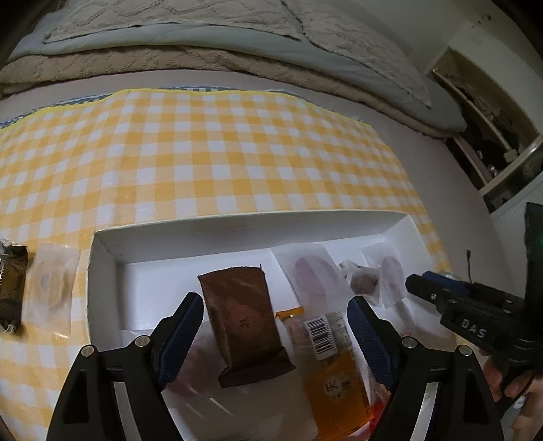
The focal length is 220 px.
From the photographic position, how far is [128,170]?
0.163 m

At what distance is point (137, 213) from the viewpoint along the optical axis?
0.488 feet

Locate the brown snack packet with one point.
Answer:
(244, 323)

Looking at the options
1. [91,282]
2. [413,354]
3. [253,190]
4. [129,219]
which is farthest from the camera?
[253,190]

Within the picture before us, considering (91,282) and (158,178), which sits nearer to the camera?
(91,282)

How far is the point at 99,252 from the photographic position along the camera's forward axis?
4.87 inches

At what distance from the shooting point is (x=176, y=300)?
0.512 feet

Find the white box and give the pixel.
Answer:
(239, 224)

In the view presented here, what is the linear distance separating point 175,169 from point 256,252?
0.106 m

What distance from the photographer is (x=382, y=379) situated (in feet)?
0.196

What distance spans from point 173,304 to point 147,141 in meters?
0.160

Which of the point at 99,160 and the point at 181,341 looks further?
the point at 99,160

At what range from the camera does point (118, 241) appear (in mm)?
135

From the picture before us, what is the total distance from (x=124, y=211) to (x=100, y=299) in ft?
0.232

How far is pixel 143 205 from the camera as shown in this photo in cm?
15.3

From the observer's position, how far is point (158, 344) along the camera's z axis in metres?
0.067

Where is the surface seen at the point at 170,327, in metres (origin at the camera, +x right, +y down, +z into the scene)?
(-0.043, 0.044, 0.078)

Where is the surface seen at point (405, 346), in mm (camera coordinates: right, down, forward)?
(53, 48, 64)

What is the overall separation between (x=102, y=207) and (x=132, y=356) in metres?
0.134
